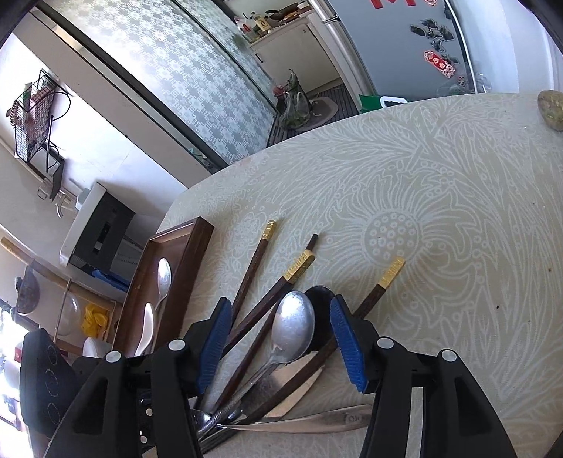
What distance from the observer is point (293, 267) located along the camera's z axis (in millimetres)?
185

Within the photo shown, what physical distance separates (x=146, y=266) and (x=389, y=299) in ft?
1.294

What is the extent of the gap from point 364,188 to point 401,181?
0.118ft

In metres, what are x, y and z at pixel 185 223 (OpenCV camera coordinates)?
(-0.140, -0.009, 0.310)

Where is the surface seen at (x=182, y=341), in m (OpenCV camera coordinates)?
(-0.039, 0.043, 0.074)

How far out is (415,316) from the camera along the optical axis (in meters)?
0.116

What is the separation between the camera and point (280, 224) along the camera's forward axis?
0.769 feet

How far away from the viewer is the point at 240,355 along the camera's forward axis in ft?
0.562

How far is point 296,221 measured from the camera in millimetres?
223

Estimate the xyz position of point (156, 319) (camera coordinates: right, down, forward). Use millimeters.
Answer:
(-153, 109, 230)

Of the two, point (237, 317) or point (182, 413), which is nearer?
point (182, 413)

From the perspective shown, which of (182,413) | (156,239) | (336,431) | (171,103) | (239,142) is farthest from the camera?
(239,142)

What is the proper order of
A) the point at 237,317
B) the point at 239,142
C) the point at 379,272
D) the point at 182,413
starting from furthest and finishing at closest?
the point at 239,142, the point at 237,317, the point at 379,272, the point at 182,413

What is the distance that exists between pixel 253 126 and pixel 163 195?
2.506ft

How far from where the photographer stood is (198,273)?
27.3 cm

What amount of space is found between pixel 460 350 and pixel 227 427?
0.179m

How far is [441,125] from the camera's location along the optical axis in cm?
17.8

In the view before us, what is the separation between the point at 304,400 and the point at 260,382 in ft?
0.133

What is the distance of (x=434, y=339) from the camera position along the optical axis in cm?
10.1

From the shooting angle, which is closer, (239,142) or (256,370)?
(256,370)

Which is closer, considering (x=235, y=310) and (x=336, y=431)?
(x=336, y=431)

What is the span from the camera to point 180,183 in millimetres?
729

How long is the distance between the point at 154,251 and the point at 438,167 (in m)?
0.443
